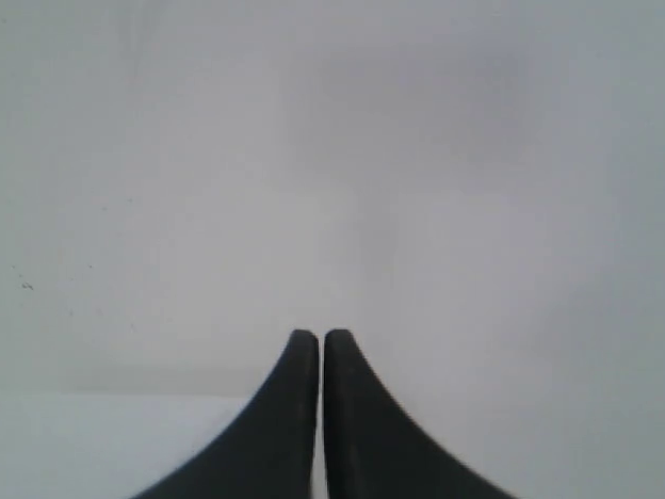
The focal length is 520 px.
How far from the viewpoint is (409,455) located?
72 mm

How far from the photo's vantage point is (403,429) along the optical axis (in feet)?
0.26

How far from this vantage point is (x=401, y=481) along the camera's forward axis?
6.5 cm

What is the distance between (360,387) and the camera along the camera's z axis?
9.2cm

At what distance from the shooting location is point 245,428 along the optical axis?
78mm

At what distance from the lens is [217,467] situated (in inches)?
2.65

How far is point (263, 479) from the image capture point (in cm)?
6.4

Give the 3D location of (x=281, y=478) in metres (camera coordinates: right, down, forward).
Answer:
(-0.006, 0.027, 0.065)

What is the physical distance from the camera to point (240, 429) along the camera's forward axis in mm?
78

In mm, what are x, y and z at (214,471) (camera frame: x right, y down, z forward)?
(-14, 27, 66)

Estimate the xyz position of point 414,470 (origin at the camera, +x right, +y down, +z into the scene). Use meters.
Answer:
(0.010, 0.028, 0.068)

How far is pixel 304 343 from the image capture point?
11.1 cm
